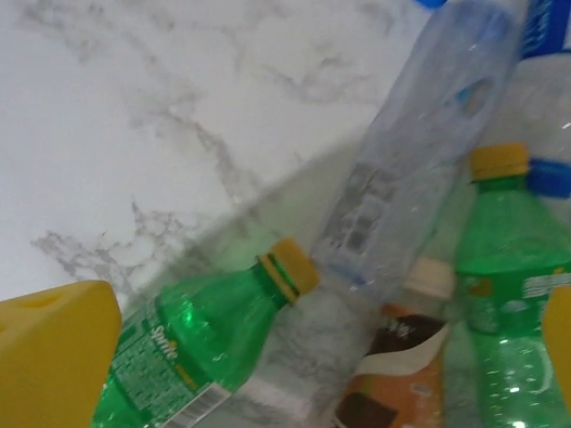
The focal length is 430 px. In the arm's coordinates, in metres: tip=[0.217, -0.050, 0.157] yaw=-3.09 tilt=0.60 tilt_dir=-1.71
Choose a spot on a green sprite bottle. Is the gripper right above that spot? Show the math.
Green sprite bottle: pixel (187, 349)
Going straight down, the gripper lands at: (302, 251)
Error right in the image ~ -0.050 m
Error up in the image ~ -0.040 m
Image right, in the arm's axes = (cos(yaw), sin(yaw)) = (cos(-3.09), sin(-3.09)) = (-0.999, -0.052)
Image up, in the arm's axes = (-sin(yaw), cos(yaw)) = (0.052, -0.999)
Move = error right * image right + error up * image up = -0.050 * (-0.999, -0.052) + (-0.040) * (0.052, -0.999) = (0.048, 0.043) m
Target = tip + move = (0.217, -0.050) + (0.048, 0.043) = (0.265, -0.007) m
Distance to move = sqrt(0.048**2 + 0.043**2) = 0.064 m
Lined up (within 0.02 m)? 0.064 >= 0.02, so no
